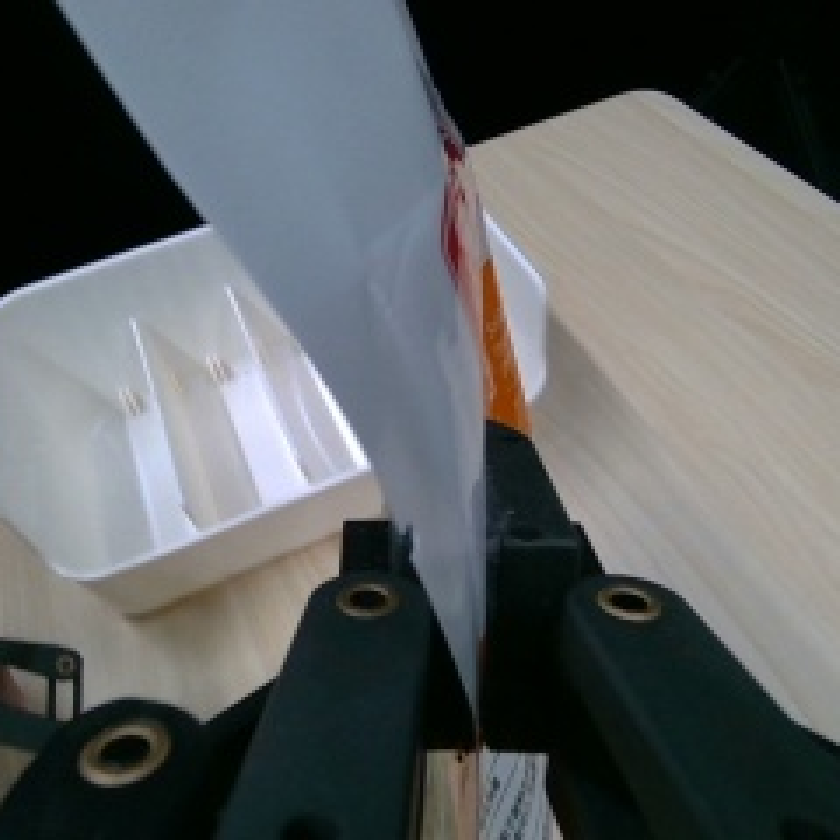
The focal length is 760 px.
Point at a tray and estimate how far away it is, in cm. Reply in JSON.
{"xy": [57, 404], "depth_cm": 38.0}
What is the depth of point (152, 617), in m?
0.342
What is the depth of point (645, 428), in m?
0.371
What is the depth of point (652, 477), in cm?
35.3
